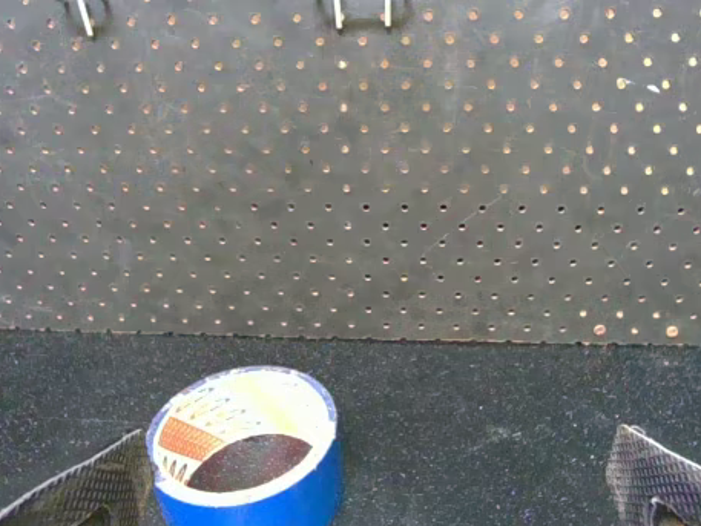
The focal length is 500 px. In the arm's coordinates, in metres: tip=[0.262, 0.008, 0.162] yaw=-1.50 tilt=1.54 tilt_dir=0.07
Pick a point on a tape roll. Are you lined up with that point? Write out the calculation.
Tape roll: pixel (246, 451)
Going straight down, the gripper lands: below the picture
Error right in the picture ≈ -0.083 m
Error up in the picture ≈ 0.132 m
Picture right, in the arm's axes = (cos(yaw), sin(yaw)) = (cos(-1.50), sin(-1.50)) = (0.071, -0.997)
Picture up, in the arm's axes = (-sin(yaw), cos(yaw)) = (0.997, 0.071)
Move = error right × picture right + error up × picture up = -0.083 × (0.071, -0.997) + 0.132 × (0.997, 0.071) = (0.126, 0.092) m
Goal = tip + move = (0.262, 0.008) + (0.126, 0.092) = (0.388, 0.100) m
Distance to move = √(0.126² + 0.092²) = 0.156 m
Lined up (within 0.02 m)? 0.156 ≥ 0.02, so no
